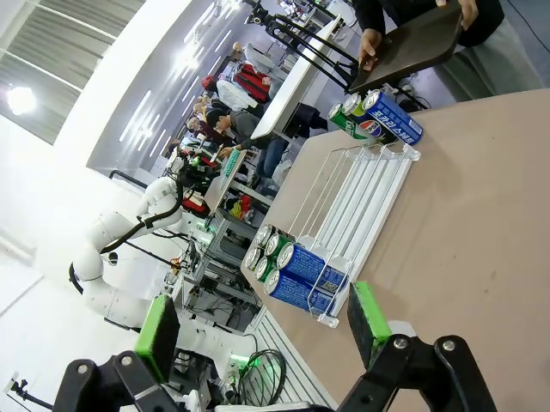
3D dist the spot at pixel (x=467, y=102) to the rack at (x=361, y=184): 31 centimetres.
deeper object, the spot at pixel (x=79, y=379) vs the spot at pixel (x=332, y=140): The spot at pixel (x=332, y=140).
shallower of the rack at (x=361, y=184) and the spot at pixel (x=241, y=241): The rack at (x=361, y=184).
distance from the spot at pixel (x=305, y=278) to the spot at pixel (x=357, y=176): 31 centimetres.
